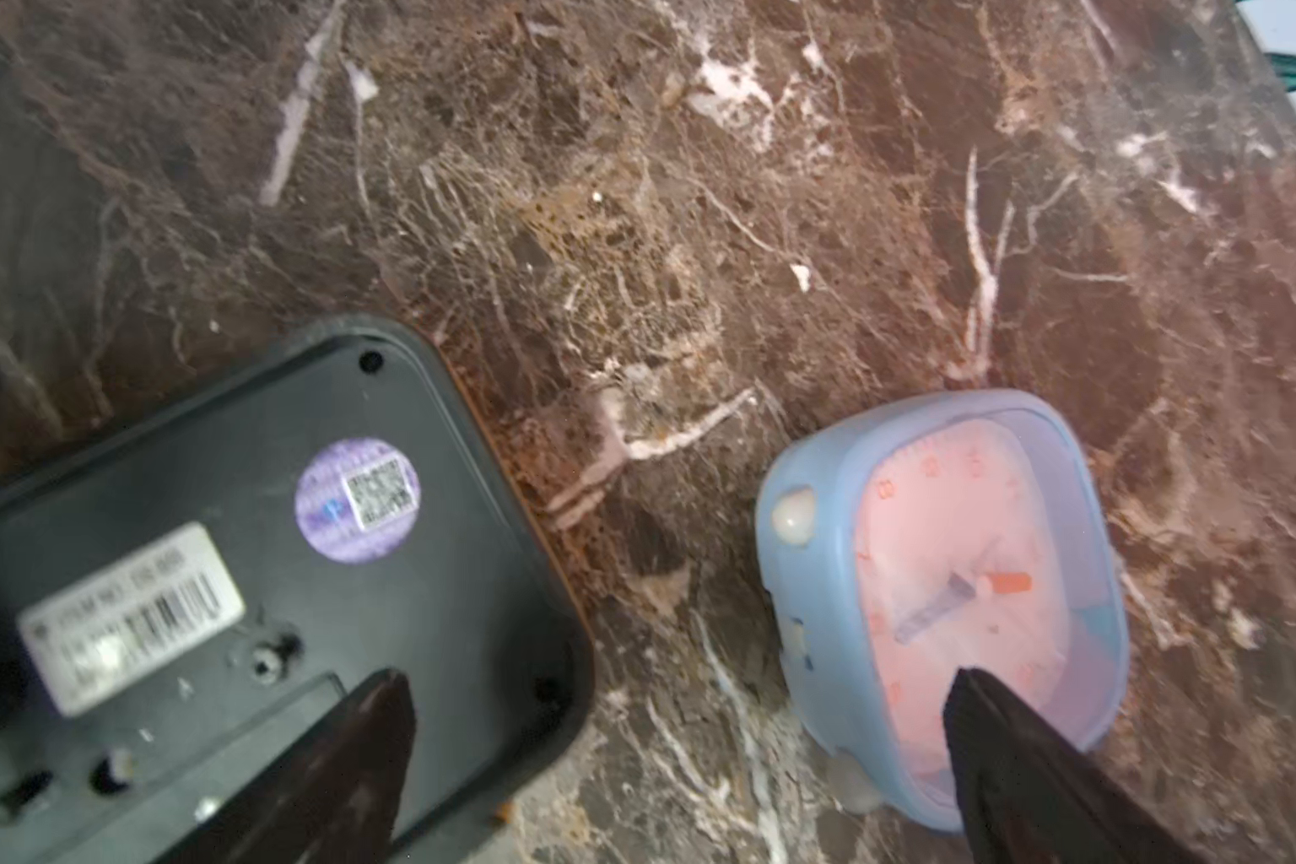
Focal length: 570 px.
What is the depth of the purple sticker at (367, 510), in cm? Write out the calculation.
Physical size ≈ 2.4 cm
Opposite edges: (315, 457), (400, 543)
Size in the image = √((400 − 315)² + (543 − 457)²) = 121 px
Depth = focal length × physical size ÷ size in the image = 570 × 2.4 ÷ 121 = 11.3 cm
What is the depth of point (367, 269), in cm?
15.8
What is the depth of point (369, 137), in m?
0.163
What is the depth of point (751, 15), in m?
0.197
